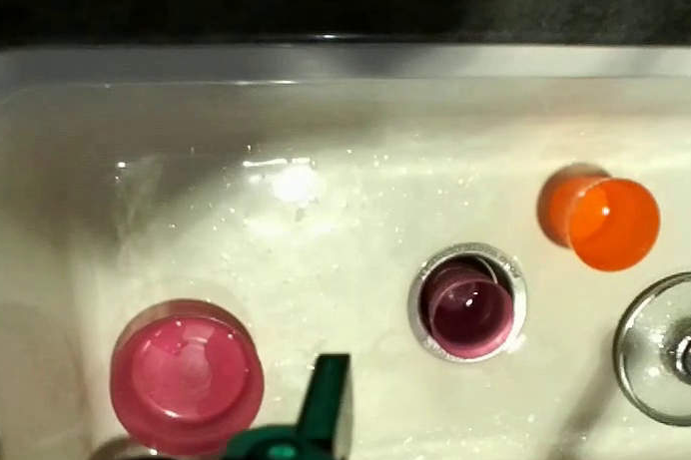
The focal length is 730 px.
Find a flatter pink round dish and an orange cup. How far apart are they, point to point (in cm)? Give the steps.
Flatter pink round dish: pixel (187, 378), depth ≈ 63.1 cm
Orange cup: pixel (611, 225), depth ≈ 62.6 cm
Gap in the image plane ≈ 38.7 cm
Depth gap = 63.1 - 62.6 = 0.5 cm
Straight-line distance = √(gap in the image plane² + depth gap²) = √(38.7² + 0.5²) = 38.7 cm
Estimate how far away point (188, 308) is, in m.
0.623
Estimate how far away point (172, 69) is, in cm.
43.0
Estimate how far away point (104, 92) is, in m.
0.451
